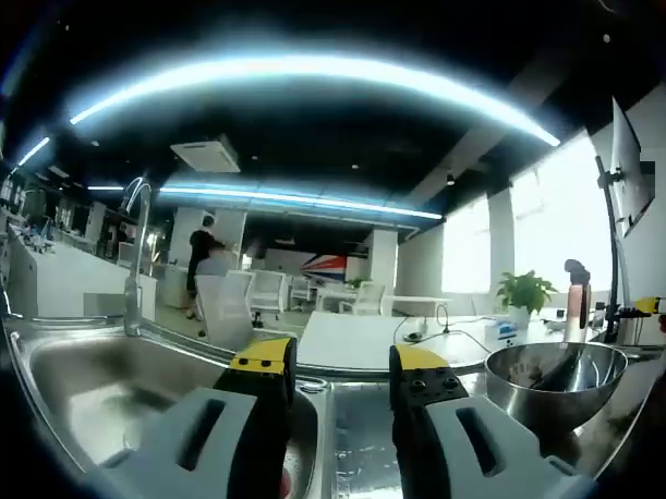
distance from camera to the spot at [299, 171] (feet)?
12.3 ft

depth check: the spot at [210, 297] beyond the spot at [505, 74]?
no

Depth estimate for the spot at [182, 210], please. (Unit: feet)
13.8 ft

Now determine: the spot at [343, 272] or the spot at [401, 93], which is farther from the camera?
the spot at [343, 272]

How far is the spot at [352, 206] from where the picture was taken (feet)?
15.6 ft

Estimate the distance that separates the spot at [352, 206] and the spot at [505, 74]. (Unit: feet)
12.5 ft

